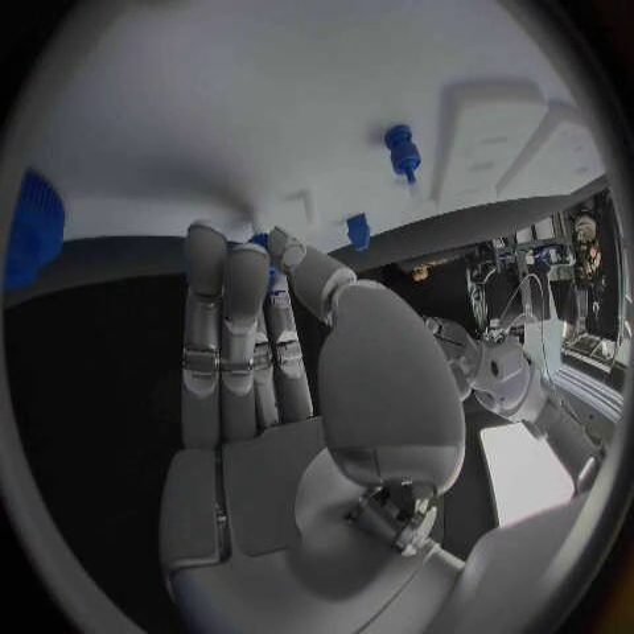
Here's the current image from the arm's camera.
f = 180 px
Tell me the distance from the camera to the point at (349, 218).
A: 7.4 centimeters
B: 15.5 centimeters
B
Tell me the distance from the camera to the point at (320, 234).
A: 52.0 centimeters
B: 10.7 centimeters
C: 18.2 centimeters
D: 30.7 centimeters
C
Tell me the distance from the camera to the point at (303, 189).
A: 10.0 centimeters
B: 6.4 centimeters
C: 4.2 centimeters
A
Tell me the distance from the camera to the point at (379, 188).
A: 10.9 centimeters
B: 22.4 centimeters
A
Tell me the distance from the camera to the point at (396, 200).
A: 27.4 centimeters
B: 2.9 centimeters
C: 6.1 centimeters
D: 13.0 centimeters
D
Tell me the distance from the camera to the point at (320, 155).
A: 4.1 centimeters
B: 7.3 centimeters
B
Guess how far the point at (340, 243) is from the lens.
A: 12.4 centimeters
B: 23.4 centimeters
B
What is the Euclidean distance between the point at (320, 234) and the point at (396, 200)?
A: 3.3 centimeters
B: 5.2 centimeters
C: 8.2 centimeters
C
